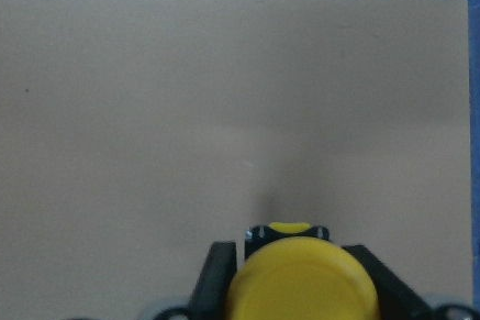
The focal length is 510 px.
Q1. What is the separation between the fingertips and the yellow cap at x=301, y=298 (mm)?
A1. 25 mm.

